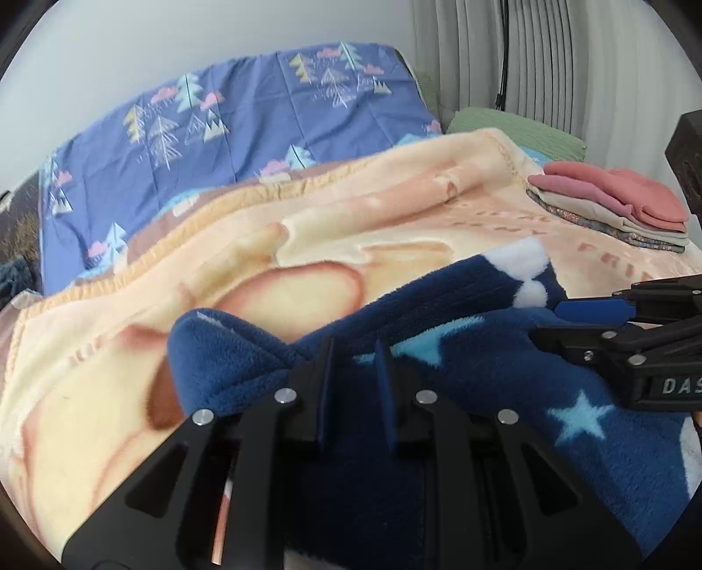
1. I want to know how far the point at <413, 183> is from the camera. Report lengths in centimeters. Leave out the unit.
41.4
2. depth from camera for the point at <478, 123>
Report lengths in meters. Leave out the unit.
0.824
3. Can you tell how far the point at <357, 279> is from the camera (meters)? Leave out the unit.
0.211
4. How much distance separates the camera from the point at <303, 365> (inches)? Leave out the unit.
3.6
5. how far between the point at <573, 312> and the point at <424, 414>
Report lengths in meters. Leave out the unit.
0.120
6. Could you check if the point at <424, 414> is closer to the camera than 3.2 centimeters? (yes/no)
No.
